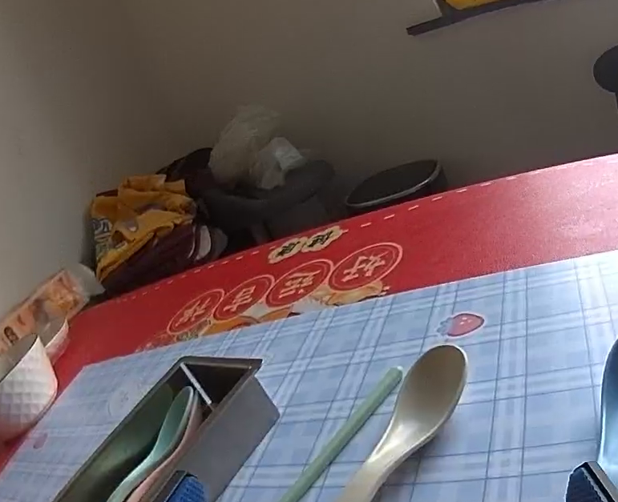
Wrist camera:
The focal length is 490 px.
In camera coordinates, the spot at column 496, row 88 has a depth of 1.091 m.
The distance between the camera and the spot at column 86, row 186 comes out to 1.159 m.
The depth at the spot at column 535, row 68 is 1.032 m.
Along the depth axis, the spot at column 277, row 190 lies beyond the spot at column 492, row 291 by 0.827 m.
